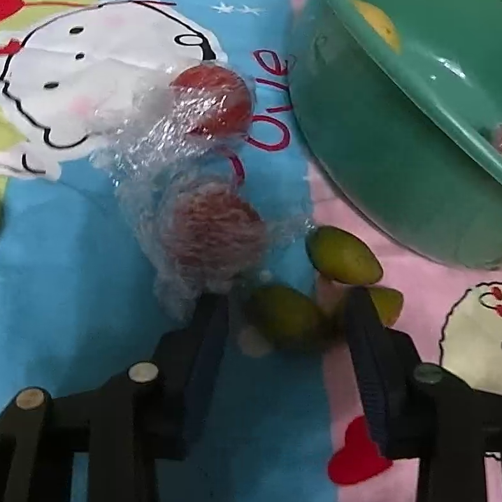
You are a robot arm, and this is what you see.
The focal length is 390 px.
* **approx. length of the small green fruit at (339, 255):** 0.032 metres
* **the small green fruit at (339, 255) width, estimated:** 0.018 metres
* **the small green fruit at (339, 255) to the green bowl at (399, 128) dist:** 0.050 metres
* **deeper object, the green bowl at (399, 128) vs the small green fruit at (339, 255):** the small green fruit
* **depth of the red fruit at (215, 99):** 0.137 metres
